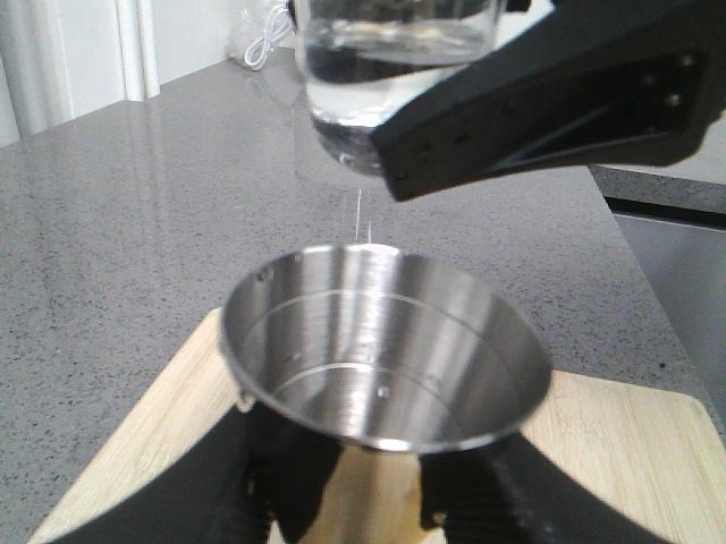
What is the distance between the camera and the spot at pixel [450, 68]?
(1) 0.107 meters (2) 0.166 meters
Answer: 1
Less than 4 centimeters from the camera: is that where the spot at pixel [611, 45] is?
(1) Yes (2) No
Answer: 2
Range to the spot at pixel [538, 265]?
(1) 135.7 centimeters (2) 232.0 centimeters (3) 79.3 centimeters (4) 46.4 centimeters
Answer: 4
